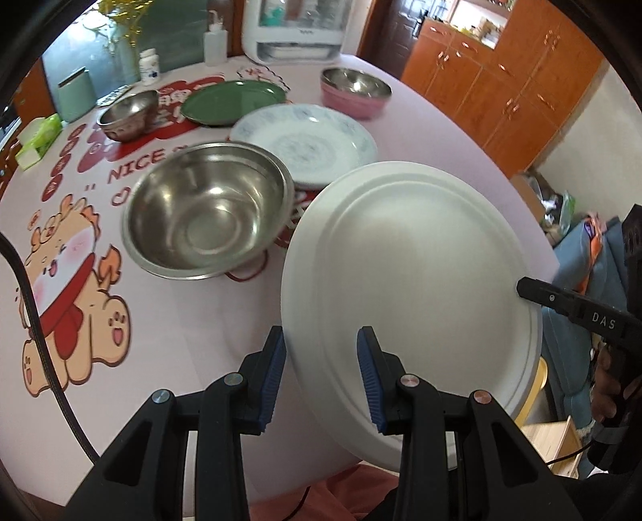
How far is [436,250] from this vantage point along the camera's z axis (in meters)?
0.178

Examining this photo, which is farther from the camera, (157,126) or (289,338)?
(157,126)

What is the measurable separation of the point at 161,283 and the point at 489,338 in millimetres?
284

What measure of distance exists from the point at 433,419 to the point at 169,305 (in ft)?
0.676

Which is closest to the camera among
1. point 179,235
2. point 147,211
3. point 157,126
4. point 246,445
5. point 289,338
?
point 289,338

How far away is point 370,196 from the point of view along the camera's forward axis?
162mm

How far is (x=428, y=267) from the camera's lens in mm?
174

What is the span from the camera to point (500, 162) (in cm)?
126.1

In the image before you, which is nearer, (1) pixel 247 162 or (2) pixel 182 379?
(2) pixel 182 379

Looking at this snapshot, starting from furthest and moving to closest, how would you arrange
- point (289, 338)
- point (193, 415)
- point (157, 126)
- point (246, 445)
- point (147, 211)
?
point (157, 126), point (147, 211), point (246, 445), point (289, 338), point (193, 415)

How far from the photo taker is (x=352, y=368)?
5.08 inches

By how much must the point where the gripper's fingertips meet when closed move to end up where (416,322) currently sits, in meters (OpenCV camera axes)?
(0.068, 0.001, 0.030)

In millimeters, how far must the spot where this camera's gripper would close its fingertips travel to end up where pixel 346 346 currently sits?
17

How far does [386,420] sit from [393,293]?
10.7 cm

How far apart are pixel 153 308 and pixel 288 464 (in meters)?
0.170

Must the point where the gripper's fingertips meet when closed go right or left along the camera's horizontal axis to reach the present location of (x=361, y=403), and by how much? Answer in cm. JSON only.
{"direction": "right", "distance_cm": 2.3}

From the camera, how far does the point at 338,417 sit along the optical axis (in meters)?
0.108

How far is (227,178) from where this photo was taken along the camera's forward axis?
0.740ft

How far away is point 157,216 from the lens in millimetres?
192

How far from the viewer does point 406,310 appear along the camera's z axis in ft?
0.529

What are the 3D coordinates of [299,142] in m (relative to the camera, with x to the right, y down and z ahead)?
(-0.026, -0.170, 0.290)

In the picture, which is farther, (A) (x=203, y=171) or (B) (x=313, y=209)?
(A) (x=203, y=171)

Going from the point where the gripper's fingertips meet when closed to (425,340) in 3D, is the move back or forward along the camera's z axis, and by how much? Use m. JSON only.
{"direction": "forward", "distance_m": 0.026}

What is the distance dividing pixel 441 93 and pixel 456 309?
2.114m

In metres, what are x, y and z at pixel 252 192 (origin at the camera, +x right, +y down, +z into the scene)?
(-0.065, -0.078, 0.227)

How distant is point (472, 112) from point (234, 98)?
1818 millimetres

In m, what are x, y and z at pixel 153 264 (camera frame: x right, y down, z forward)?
(-0.117, -0.006, 0.146)
